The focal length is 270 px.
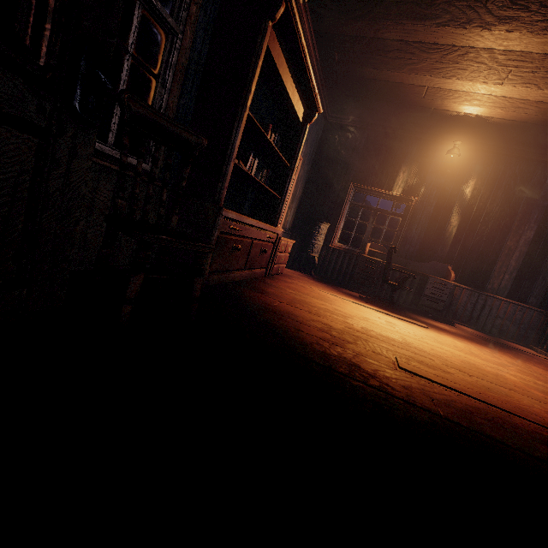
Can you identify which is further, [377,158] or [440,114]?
[377,158]

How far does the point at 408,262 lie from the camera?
21.0ft

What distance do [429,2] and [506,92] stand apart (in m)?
2.14

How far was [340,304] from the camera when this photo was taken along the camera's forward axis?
4105mm

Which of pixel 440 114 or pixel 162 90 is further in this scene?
pixel 440 114

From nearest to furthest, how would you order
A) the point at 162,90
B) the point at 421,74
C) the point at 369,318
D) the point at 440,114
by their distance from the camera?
the point at 162,90
the point at 369,318
the point at 421,74
the point at 440,114

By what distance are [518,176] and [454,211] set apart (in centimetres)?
134

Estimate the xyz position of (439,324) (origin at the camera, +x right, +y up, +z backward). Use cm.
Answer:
(315, -97, -521)

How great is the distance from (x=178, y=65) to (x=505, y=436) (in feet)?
11.4

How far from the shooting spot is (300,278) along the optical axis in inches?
220

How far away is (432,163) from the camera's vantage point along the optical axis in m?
6.30

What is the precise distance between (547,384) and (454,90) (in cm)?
469

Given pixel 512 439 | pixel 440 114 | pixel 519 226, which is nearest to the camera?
pixel 512 439

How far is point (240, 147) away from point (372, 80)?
3313 millimetres

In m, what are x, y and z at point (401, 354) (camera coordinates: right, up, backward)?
(1.17, -0.75, -2.53)

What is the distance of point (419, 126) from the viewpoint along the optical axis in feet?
20.2

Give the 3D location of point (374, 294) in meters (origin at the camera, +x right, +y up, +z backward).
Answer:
(2.49, -0.50, -6.78)

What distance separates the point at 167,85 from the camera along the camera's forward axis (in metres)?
2.26

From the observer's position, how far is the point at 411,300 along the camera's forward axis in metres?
6.54

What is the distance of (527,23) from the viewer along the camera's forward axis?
3.25 m

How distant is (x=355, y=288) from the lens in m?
6.86

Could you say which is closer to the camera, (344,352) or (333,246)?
(344,352)

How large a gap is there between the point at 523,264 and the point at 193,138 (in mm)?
7174
